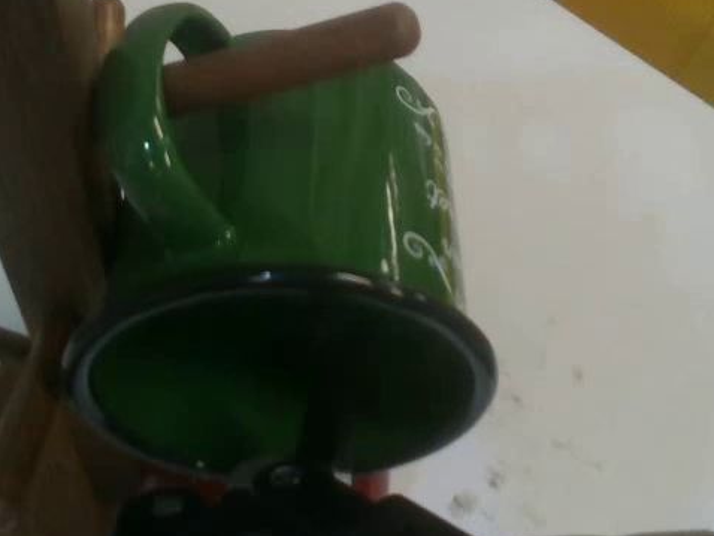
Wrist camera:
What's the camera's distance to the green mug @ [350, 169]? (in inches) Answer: 7.2
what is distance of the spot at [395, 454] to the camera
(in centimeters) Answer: 22.0
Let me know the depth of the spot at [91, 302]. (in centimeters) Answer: 21.2
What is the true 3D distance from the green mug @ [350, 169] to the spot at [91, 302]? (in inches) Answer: 2.9
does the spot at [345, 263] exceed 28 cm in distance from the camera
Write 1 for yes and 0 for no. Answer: 0
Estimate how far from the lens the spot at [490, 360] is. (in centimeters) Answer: 19.1
